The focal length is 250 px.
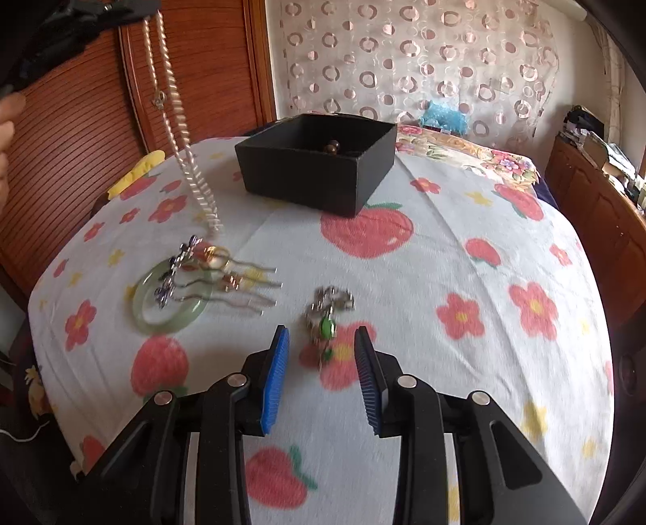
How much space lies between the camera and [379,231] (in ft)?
0.640

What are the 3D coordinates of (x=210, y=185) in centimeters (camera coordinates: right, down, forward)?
(-13.6, -10.6, 27.0)

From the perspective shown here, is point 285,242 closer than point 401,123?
Yes

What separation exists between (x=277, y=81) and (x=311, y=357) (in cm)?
241.7

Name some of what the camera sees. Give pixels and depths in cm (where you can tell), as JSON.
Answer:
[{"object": "black open box", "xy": [318, 161], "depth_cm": 18.0}, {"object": "pale green bangle", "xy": [169, 303]}, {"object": "flowered sheet", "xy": [444, 242], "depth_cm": 18.4}, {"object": "brown bead", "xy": [335, 144], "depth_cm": 22.9}, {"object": "necklace", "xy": [174, 101]}, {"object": "wooden wardrobe", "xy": [81, 161]}]

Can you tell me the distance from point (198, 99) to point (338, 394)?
1150 millimetres

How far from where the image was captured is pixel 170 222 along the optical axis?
22.7cm

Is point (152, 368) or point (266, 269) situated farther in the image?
point (266, 269)

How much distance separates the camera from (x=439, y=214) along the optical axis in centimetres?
20.9

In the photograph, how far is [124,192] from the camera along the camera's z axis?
0.307m

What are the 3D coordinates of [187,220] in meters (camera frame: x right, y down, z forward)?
(-0.137, -0.053, 0.225)

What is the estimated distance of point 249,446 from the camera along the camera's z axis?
0.097 metres

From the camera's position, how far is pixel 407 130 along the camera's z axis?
1099 millimetres

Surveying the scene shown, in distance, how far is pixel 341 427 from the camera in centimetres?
10.4

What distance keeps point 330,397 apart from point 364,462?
3.9 centimetres

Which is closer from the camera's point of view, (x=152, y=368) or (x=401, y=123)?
(x=152, y=368)

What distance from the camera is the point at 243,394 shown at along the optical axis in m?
0.072

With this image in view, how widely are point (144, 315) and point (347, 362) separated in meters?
0.149
